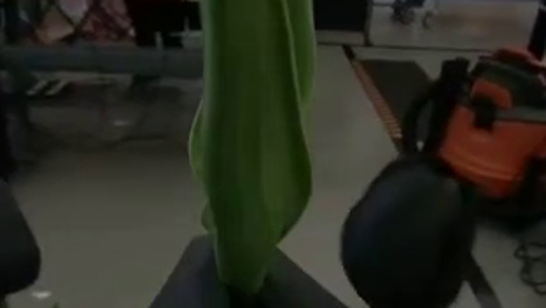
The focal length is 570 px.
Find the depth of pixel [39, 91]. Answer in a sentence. The photo places pixel [39, 91] at a depth of 2.99 metres.
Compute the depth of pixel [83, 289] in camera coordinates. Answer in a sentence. The photo places pixel [83, 289] at a depth of 1.83 metres.
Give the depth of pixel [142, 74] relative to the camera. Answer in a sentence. Along the camera's viewing axis, pixel [142, 74] is 2.55 metres out.
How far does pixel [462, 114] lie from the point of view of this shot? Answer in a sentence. The estimated depth of pixel [462, 114] from the camera is 2.48 metres.
